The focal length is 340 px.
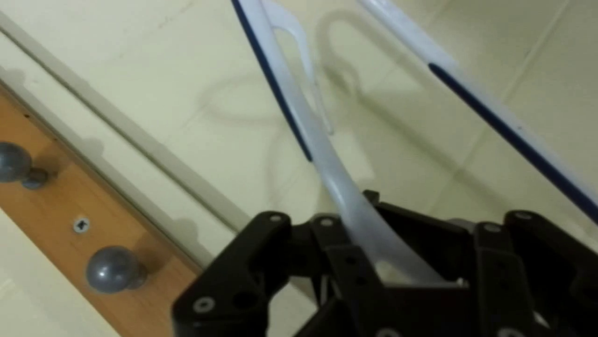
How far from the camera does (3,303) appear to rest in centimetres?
17.7

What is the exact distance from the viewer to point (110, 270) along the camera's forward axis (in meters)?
0.143

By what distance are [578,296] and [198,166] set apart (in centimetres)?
20.6

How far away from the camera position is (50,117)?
21.7 cm

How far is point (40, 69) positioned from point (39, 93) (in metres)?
0.020

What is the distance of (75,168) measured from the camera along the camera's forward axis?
0.188m

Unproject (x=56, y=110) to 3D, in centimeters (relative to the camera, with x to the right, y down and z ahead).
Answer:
(-15.7, -3.8, 21.9)

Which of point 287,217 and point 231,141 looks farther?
point 231,141

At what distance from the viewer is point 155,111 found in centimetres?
25.0

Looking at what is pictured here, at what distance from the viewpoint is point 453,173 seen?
0.775ft

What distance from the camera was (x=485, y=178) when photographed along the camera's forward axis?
0.771ft

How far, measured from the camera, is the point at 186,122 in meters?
0.247

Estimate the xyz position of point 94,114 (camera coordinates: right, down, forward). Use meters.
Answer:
(-0.133, -0.036, 0.220)

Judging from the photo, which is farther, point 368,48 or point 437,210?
point 368,48

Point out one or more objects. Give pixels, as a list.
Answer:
- white hanger [304, 119]

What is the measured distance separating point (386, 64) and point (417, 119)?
2.12 inches

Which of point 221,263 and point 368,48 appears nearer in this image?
point 221,263

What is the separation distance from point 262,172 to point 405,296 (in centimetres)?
15.6
